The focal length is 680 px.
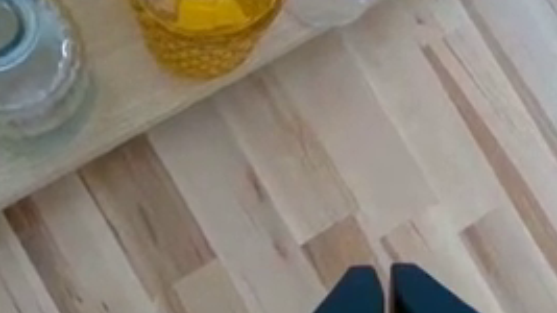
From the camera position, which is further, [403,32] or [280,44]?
[403,32]

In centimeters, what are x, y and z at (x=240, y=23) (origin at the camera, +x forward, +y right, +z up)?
(29.2, -1.5, 5.6)

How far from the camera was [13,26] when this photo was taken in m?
0.261

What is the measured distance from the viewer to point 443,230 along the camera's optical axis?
1.371 ft

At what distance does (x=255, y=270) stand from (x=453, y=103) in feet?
0.549

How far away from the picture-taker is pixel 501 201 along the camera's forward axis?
42.8 cm

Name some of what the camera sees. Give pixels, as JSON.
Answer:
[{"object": "clear vase", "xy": [7, 51]}]

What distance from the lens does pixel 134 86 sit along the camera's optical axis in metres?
0.359

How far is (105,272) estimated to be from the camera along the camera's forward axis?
0.380 m

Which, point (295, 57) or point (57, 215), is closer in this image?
point (57, 215)

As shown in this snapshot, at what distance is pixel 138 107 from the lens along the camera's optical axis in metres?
0.359

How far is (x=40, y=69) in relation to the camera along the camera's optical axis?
0.891 feet

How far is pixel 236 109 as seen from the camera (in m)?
0.411

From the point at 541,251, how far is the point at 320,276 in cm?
14.7

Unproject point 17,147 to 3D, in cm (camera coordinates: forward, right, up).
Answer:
(34.3, -12.8, 0.4)

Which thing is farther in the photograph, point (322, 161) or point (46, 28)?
point (322, 161)

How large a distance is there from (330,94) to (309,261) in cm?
10.4

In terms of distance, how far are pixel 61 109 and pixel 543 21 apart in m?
0.328
